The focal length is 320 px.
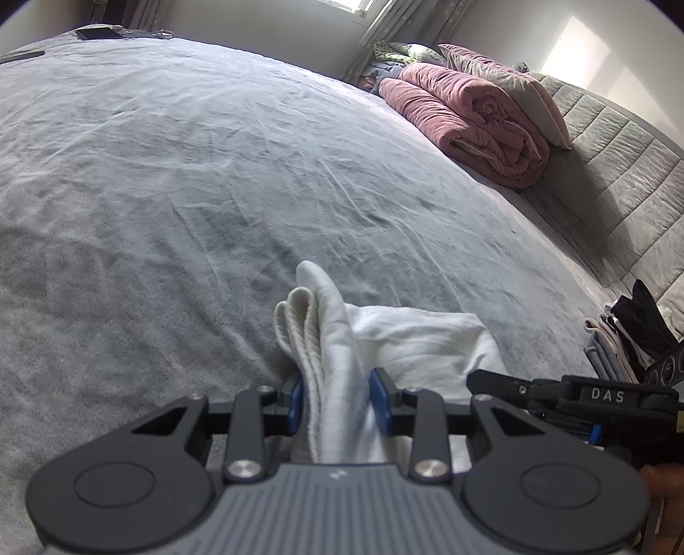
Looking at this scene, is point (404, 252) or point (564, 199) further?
point (564, 199)

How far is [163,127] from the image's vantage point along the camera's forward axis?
264 mm

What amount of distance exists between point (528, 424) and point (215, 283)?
158 mm

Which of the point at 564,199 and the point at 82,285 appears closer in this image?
the point at 82,285

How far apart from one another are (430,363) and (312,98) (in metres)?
0.703

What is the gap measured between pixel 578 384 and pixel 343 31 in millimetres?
2452

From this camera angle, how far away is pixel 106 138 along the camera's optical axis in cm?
20.9

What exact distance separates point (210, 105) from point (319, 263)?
1.059 feet

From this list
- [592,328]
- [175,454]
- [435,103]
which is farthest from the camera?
[435,103]

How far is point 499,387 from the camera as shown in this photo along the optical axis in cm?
16.1

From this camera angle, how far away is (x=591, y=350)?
0.356m

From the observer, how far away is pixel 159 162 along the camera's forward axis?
0.220m

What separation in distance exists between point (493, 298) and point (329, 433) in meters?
0.267

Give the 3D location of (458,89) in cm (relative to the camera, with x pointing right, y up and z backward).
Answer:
(37.7, 66.2, -78.3)

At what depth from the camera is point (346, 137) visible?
488 mm

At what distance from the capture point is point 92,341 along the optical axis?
11.2 cm

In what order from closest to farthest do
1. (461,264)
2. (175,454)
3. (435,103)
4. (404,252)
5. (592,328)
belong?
(175,454)
(404,252)
(461,264)
(592,328)
(435,103)

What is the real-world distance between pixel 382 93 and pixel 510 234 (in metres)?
0.981

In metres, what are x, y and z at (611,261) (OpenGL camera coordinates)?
(0.860, 0.131, -0.726)

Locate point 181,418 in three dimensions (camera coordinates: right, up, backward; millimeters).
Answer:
(-45, -34, -81)

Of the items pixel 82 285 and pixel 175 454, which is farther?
pixel 82 285

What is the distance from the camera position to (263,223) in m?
0.221

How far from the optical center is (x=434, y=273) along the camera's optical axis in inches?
11.13
